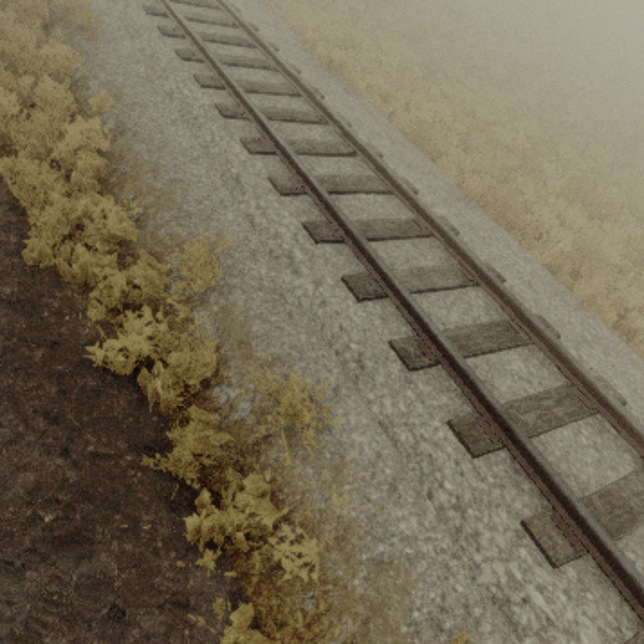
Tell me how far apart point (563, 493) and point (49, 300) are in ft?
16.9

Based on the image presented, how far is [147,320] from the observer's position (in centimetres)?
554

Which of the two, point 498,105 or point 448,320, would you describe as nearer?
point 448,320

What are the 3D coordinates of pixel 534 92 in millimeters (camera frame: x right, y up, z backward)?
(6053, 6635, -16648)

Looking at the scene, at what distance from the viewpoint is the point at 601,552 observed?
5.13 meters

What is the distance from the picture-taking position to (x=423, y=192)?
9.02 meters

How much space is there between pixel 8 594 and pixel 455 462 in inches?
144

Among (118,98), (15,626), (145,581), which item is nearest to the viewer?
(15,626)

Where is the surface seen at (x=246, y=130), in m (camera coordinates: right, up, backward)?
(-1.16, 2.91, -8.43)

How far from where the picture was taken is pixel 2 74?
732 centimetres

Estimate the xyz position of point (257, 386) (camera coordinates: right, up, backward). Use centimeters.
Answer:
(-62, -58, -541)

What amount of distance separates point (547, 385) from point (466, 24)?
765 inches

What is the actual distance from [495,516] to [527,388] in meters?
1.80

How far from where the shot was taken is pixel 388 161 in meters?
9.40

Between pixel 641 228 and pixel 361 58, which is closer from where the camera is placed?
pixel 641 228

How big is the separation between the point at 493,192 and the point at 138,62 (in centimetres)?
662

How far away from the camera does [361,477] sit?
491 centimetres

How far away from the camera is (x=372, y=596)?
447 centimetres

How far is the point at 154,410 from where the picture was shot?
5.38 m

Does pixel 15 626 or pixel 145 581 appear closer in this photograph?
pixel 15 626

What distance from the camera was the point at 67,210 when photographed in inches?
241

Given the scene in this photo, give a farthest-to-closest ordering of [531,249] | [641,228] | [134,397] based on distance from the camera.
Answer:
1. [641,228]
2. [531,249]
3. [134,397]

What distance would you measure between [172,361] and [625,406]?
504 cm
